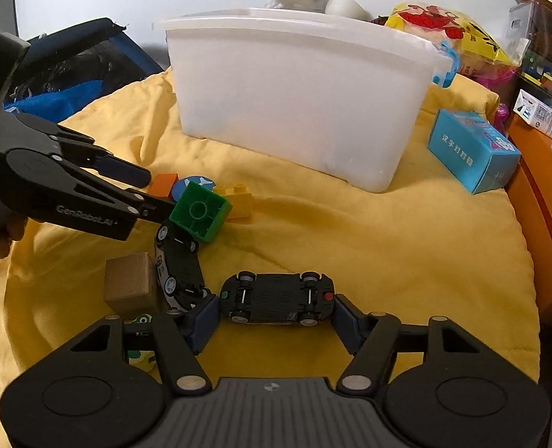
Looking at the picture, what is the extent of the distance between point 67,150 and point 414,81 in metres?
0.26

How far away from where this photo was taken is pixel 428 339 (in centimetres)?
6.9

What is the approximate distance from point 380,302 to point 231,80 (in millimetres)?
218

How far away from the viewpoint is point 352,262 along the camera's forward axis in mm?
188

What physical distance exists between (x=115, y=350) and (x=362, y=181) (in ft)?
0.77

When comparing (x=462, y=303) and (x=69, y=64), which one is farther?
(x=69, y=64)

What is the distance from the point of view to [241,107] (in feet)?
0.81

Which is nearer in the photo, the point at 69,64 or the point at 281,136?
the point at 281,136

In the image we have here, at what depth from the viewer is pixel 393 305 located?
164mm

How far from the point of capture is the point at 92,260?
17.7cm

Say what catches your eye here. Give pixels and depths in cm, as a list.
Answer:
- upturned toy car (275,298): 13.8 cm

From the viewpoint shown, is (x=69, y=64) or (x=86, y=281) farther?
(x=69, y=64)

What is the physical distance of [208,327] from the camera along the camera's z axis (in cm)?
11.1

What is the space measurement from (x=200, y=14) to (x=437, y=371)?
37.4cm

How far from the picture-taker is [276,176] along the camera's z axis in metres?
0.25

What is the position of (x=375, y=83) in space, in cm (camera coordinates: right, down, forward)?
(7.2, -10.3, 17.8)

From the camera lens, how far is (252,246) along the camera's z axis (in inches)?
7.64

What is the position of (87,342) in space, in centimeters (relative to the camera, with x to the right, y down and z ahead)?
(-5.7, 3.5, 6.6)
